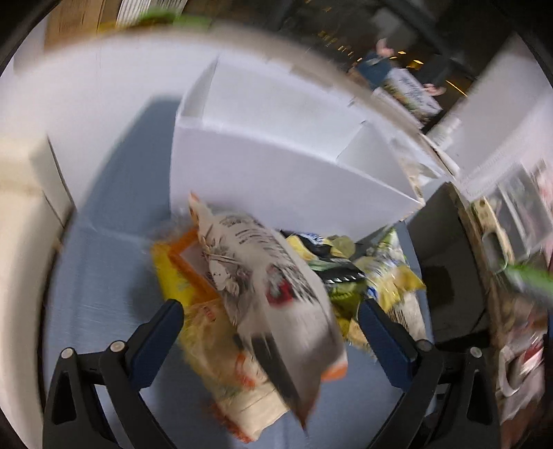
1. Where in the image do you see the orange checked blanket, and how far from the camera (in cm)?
Orange checked blanket not found.
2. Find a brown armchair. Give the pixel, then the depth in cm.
Brown armchair not visible.
